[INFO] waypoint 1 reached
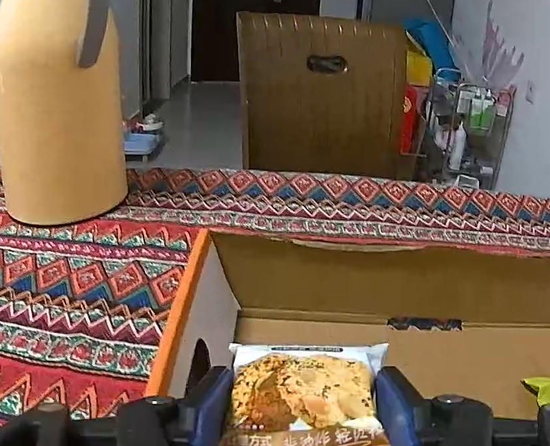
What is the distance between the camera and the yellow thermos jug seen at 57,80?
412mm
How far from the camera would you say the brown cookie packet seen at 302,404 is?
131mm
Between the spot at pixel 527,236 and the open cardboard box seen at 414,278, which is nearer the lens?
the open cardboard box seen at 414,278
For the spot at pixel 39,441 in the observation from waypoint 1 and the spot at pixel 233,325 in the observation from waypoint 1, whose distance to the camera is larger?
the spot at pixel 233,325 in the observation from waypoint 1
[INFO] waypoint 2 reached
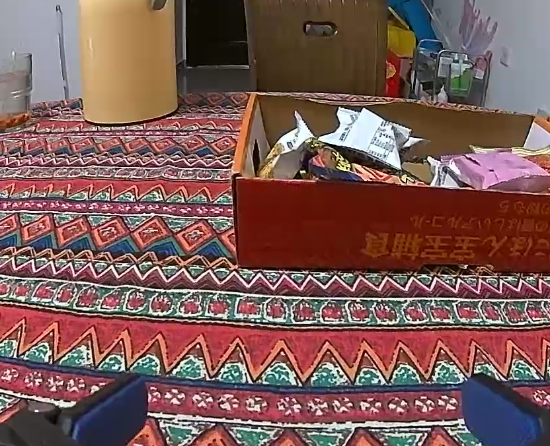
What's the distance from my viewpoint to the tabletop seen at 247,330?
292mm
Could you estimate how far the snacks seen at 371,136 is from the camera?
364mm
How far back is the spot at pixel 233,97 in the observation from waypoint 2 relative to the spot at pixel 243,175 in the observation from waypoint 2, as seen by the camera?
428mm
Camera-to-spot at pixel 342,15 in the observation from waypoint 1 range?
4408mm
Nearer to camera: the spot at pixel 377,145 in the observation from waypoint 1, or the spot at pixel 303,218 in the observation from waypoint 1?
the spot at pixel 303,218 in the observation from waypoint 1
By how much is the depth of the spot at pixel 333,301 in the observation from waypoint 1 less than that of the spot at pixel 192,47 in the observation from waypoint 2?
4424mm
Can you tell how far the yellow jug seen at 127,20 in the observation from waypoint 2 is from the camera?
592mm
